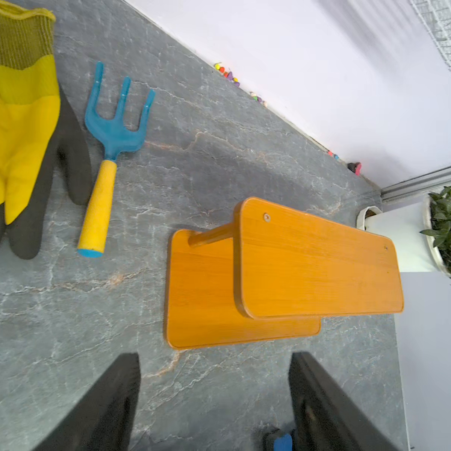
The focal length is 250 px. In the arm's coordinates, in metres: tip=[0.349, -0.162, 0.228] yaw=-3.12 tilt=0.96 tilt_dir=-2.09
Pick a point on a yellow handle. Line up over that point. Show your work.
Yellow handle: at (93, 237)
Spot straight below the gripper: (90, 331)
Gap right in the picture ≈ -0.013 m
Gap up in the picture ≈ 0.085 m
Picture right, in the arm's axes = (cos(yaw), sin(yaw)) = (cos(-3.12), sin(-3.12)) = (-1.000, -0.022)
Picture up, in the arm's axes = (-sin(yaw), cos(yaw)) = (0.022, -1.000)
Move = gap right × picture right + gap up × picture up = -0.013 × (-1.000, -0.022) + 0.085 × (0.022, -1.000) = (0.015, -0.085) m
Goal = tip + move = (0.349, -0.162) + (0.015, -0.085) = (0.364, -0.247) m
Length of the move = √(0.015² + (-0.085)²) = 0.086 m
Lined up to begin with (within 0.02 m)? 0.086 ≥ 0.02, so no
